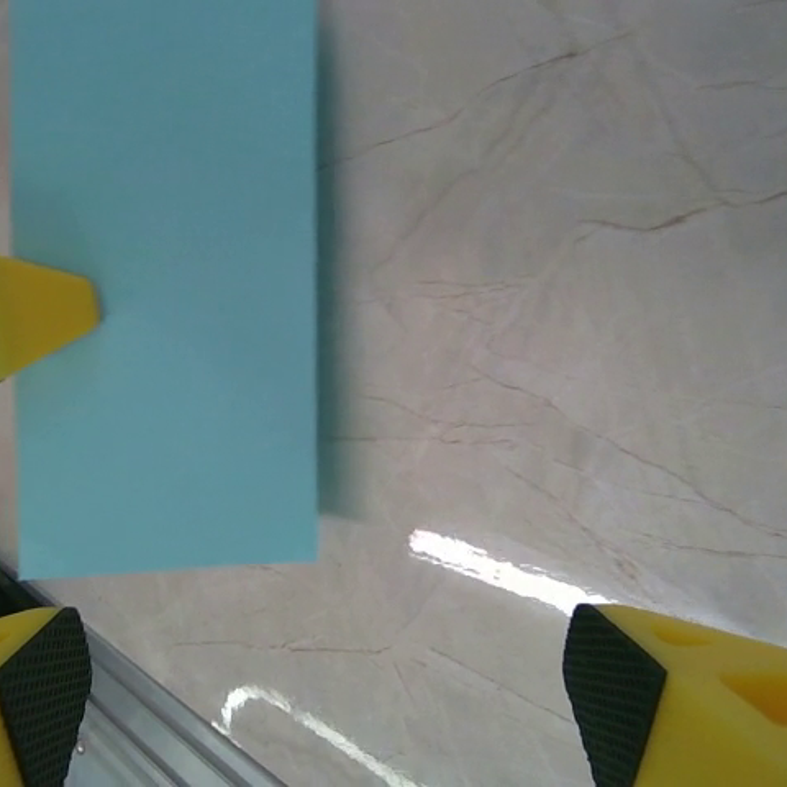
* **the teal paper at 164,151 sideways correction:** Left 4.9 cm.
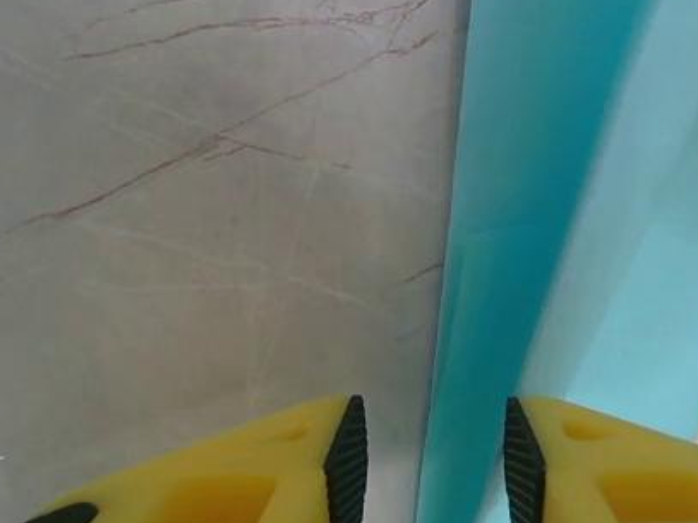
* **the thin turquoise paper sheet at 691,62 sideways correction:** Right 4.5 cm.
